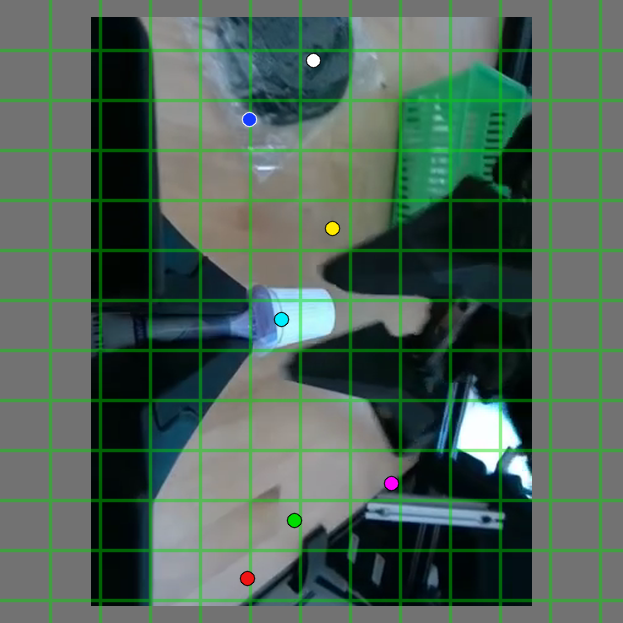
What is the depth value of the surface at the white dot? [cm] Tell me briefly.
21.4 centimetres, roughly.
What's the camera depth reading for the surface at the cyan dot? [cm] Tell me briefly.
11.0 centimetres or so.
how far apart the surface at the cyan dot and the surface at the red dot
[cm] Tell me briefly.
roughly 28.4 centimetres
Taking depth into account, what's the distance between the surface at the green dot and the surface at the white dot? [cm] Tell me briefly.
Looks like 33.7 centimetres.
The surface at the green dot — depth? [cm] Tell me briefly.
Around 33.8 centimetres.
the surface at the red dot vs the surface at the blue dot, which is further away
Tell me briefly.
Farther: the surface at the red dot
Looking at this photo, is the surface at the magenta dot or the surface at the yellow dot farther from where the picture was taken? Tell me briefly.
The surface at the magenta dot, I'd say.
